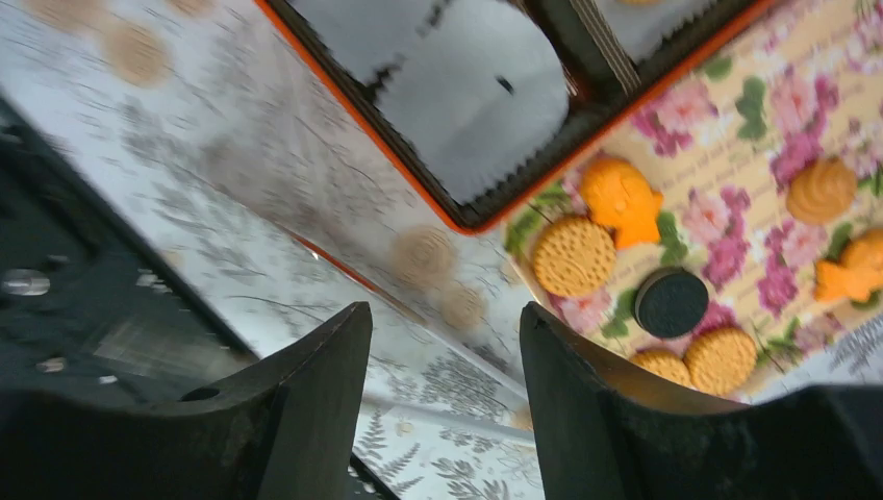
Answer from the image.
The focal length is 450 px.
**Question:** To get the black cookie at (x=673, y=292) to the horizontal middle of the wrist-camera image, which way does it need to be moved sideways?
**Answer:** left

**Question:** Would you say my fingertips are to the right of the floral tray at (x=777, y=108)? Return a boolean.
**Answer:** false

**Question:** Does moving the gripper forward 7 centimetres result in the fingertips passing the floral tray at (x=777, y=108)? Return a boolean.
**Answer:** false

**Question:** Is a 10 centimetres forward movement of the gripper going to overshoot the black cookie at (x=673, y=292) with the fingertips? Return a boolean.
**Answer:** true

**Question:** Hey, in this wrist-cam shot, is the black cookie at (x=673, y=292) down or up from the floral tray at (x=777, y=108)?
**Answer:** down

